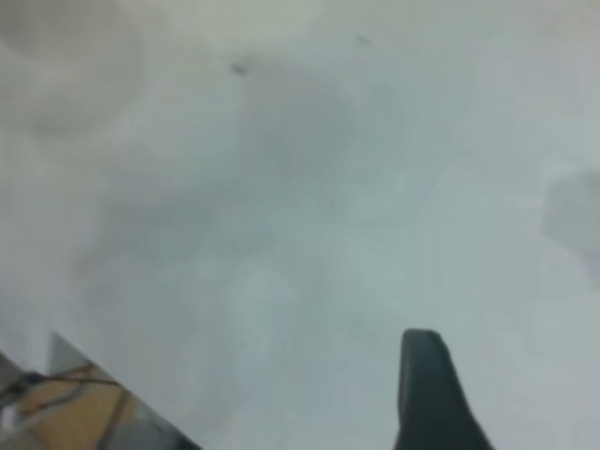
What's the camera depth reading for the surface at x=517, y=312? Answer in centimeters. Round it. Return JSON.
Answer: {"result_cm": 24}
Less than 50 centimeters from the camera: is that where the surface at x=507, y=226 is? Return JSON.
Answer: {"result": true}
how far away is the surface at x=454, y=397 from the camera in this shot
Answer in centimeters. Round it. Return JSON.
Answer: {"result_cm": 10}
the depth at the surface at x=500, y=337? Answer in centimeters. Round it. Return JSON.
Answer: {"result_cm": 25}
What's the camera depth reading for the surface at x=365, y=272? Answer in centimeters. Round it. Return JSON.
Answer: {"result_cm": 27}
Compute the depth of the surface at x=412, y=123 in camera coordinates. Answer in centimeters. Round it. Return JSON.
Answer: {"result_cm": 25}
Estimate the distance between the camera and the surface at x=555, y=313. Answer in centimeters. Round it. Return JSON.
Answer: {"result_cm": 23}
